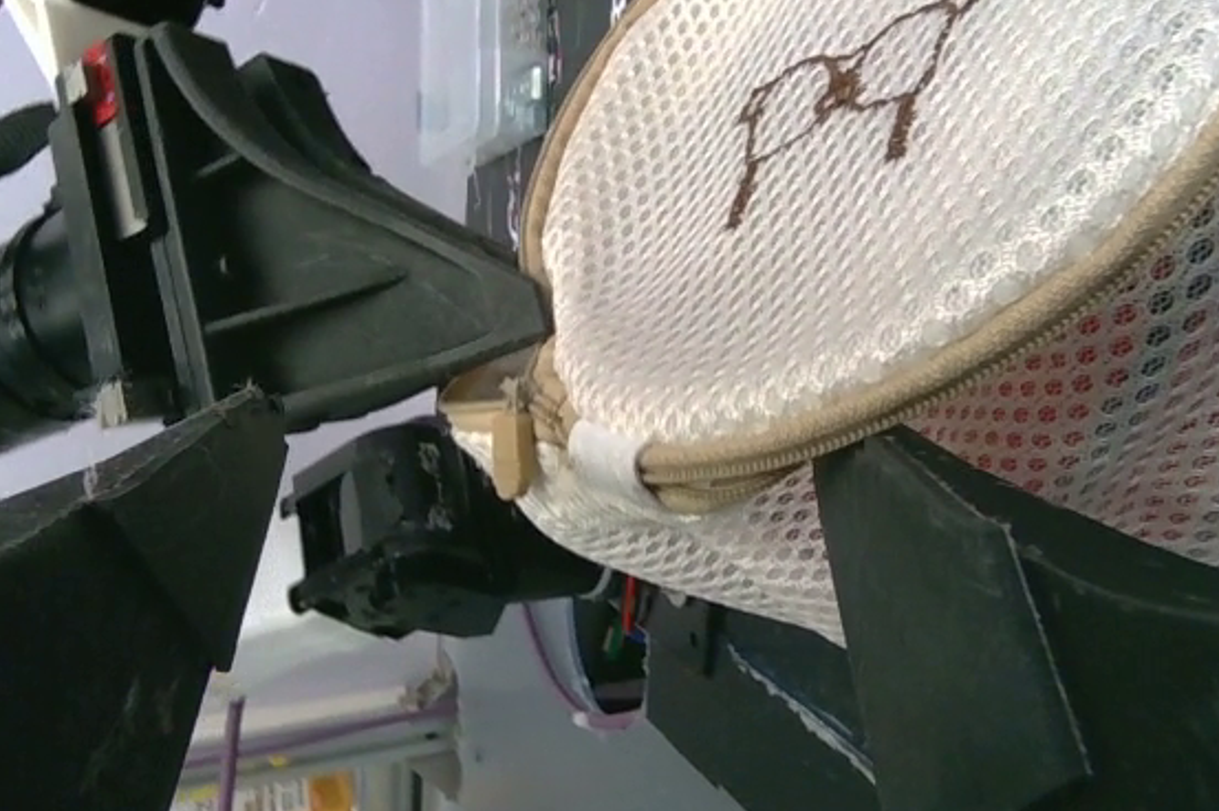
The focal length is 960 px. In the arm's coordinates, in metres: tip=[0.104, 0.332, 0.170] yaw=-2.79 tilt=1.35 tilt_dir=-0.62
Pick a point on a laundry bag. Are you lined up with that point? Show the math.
Laundry bag: pixel (1087, 228)
Where the gripper would land, going straight down: (660, 414)
Gap right in the picture ≈ 0.061 m
Gap up in the picture ≈ 0.023 m
Picture right, in the arm's axes = (cos(yaw), sin(yaw)) = (cos(-2.79), sin(-2.79)) = (-0.939, -0.344)
Picture up, in the arm's axes = (-sin(yaw), cos(yaw)) = (0.344, -0.939)
Move = gap right × picture right + gap up × picture up = 0.061 × (-0.939, -0.344) + 0.023 × (0.344, -0.939) = (-0.049, -0.043) m
Target = tip + move = (0.104, 0.332) + (-0.049, -0.043) = (0.055, 0.289) m
Distance to move = √((-0.049)² + (-0.043)²) = 0.065 m
Lined up (within 0.02 m)? 0.065 ≥ 0.02, so no
